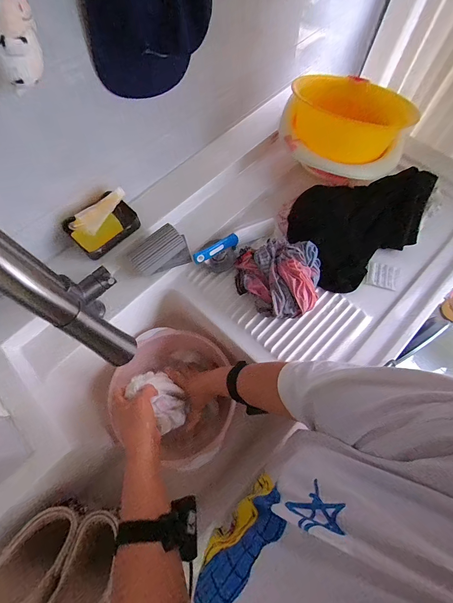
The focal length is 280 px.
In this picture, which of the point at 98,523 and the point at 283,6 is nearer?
the point at 98,523

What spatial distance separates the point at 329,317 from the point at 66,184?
1.870ft

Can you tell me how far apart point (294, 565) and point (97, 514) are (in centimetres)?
40.0

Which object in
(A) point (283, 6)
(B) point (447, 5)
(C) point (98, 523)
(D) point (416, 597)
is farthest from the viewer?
(A) point (283, 6)

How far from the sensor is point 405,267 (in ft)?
1.963

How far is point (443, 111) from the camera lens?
641 mm

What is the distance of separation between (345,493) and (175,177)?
66.8 centimetres

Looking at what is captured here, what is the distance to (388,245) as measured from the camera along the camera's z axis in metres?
0.653

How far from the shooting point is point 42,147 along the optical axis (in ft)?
1.581

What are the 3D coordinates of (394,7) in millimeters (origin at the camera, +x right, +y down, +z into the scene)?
(355, -621, 601)

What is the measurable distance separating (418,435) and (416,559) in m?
0.084

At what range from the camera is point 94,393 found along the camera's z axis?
0.612 m

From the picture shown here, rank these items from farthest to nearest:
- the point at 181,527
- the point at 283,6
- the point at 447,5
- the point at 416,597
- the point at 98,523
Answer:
the point at 283,6 > the point at 447,5 > the point at 98,523 > the point at 181,527 > the point at 416,597

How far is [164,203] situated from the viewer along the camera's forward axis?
67.5cm

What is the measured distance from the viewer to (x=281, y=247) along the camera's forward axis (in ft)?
1.852

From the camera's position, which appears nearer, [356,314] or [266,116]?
[356,314]

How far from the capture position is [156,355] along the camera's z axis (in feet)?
2.140

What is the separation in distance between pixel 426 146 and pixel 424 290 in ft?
1.564

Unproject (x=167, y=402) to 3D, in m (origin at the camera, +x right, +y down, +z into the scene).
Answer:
(-0.102, 0.177, 0.495)

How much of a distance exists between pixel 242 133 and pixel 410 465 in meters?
0.720

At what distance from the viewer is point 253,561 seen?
0.832 feet

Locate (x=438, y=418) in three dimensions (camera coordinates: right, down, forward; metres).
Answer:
(0.166, 0.092, 0.223)
